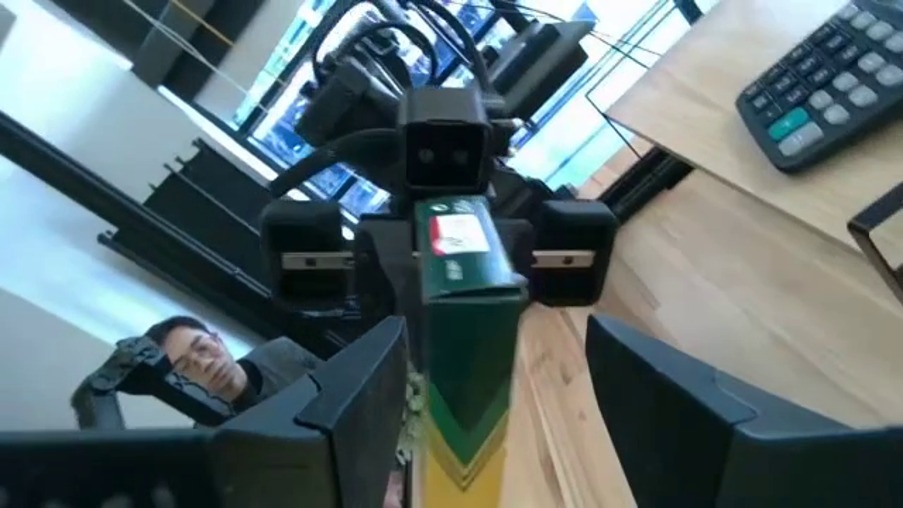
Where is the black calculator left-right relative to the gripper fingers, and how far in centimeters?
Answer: Roughly 21.6 centimeters to the right for the black calculator.
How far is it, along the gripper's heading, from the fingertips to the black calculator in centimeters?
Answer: Estimated 20.4 centimeters.
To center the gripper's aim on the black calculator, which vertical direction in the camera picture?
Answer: Go up to aim at the black calculator.
